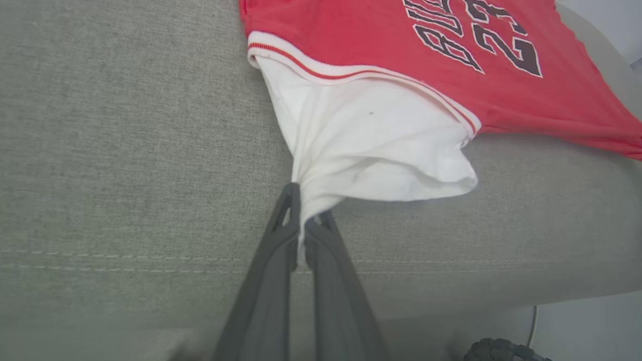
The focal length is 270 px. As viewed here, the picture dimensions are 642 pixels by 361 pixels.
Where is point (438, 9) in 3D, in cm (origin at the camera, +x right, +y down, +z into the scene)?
(11.4, -16.5, 25.0)

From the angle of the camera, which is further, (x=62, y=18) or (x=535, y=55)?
(x=535, y=55)

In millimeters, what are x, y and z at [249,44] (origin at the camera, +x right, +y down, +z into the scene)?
(-43, -82, 156)

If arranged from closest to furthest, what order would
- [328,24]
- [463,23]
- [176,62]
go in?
[176,62], [328,24], [463,23]

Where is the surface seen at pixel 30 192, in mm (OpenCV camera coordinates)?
(-133, 6, 112)

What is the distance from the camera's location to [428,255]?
181mm

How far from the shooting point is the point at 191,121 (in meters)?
0.145

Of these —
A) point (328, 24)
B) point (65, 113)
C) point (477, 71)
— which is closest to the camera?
point (65, 113)

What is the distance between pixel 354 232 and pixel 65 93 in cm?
17.4

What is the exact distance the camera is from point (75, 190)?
11.9cm

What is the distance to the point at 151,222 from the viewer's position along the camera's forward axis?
5.03 inches

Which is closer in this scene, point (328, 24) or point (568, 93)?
point (328, 24)

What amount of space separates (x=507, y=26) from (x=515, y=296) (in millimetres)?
276

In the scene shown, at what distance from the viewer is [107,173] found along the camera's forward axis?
12.5 centimetres

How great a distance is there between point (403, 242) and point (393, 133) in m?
0.071

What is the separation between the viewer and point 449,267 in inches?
7.34

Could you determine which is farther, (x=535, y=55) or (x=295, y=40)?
(x=535, y=55)

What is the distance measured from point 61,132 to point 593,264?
1.346ft

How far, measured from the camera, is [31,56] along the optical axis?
125 mm

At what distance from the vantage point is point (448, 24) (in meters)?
0.244

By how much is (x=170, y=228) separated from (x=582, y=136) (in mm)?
364

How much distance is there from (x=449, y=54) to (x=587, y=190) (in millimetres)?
194

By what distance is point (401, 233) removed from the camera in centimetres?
17.7
